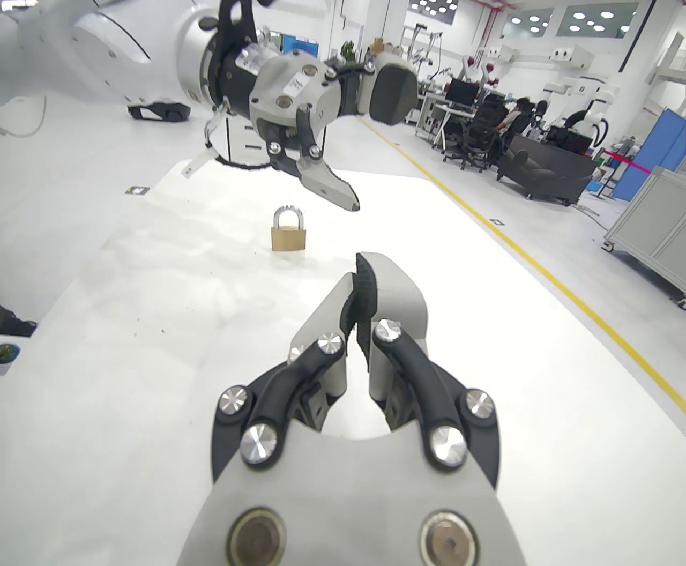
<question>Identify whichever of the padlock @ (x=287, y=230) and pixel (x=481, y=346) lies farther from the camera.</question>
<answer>The padlock @ (x=287, y=230)</answer>
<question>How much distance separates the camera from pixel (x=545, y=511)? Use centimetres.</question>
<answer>15.6 centimetres</answer>
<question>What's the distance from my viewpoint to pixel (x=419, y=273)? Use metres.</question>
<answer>0.359 metres</answer>
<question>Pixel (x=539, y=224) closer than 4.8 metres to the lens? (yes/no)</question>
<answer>Yes</answer>
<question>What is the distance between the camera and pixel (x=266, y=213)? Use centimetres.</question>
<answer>43.5 centimetres</answer>
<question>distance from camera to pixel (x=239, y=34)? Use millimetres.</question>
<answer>179 millimetres</answer>
